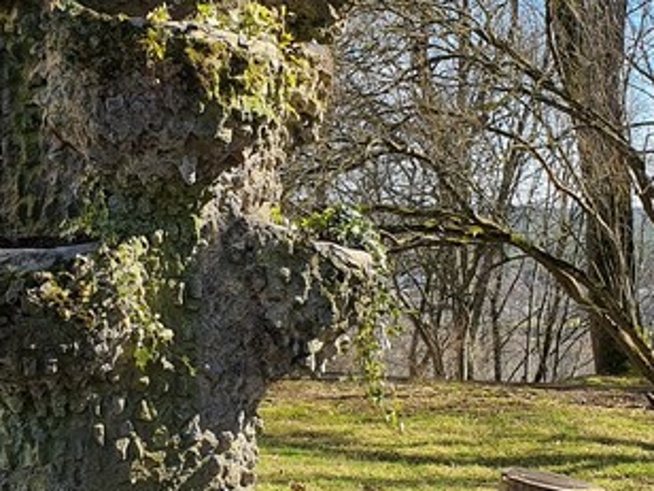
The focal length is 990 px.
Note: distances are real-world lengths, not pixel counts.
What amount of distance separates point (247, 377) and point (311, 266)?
468 mm

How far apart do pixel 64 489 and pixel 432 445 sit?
534 centimetres

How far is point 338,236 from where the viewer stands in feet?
11.9

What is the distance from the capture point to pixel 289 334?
135 inches

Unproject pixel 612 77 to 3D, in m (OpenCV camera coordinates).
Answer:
(2.60, -1.53, 9.12)

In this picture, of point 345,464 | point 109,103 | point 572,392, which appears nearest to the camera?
point 109,103

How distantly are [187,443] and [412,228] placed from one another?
255 inches

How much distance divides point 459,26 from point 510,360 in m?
21.4

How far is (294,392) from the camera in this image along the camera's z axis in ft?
37.0

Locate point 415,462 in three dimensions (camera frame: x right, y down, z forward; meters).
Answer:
(0.66, 1.64, 7.56)

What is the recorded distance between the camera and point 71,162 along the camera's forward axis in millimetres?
3301

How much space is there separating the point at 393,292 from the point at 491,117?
6496 mm

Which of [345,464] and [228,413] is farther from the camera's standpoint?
[345,464]

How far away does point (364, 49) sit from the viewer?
9036mm

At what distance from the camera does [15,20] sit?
130 inches

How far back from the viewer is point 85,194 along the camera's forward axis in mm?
3270

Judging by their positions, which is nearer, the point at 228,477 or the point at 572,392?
the point at 228,477

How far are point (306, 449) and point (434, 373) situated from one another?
7.34 m

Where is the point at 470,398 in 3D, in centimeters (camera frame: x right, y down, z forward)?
(154, 165, 1078)

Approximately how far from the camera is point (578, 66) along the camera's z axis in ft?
29.8

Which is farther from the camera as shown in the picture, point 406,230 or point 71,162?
point 406,230

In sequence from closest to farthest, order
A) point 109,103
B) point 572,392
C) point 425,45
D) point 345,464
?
1. point 109,103
2. point 345,464
3. point 425,45
4. point 572,392

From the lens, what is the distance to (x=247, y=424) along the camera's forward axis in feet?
12.0
